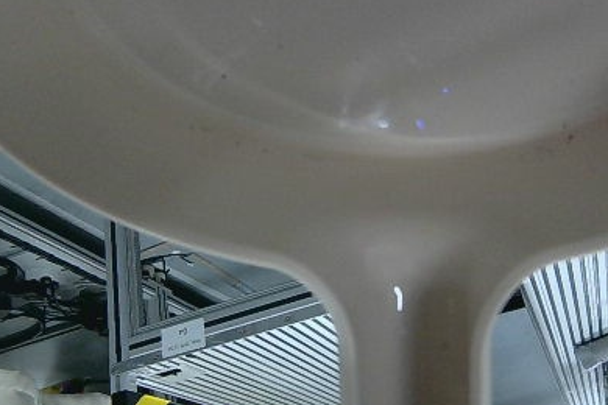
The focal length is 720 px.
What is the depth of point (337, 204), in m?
0.165
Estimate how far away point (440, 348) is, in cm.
14.3
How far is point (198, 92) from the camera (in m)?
0.188
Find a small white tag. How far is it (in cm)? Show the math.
Position in the image: (183, 338)
Edges: (160, 344), (203, 332)
Apparent span = sqrt((203 - 160)^2 + (344 - 332)^2) = 45 px
Actual span: about 7.6 cm
Distance from the camera = focal length * actual span / apparent span = 720 * 7.6 / 45 = 121.6 cm
